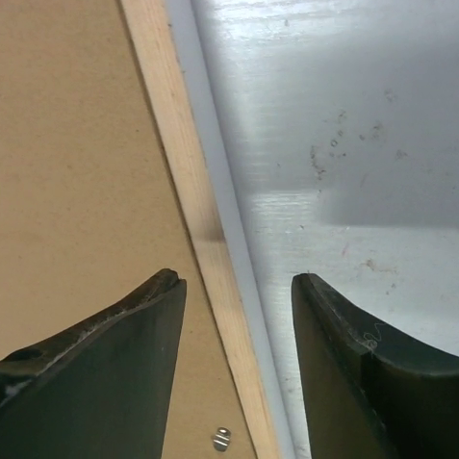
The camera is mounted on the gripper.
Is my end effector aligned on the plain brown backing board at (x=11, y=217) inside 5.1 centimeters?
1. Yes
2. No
2.
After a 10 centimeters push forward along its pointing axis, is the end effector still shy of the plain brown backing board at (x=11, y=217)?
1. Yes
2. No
2.
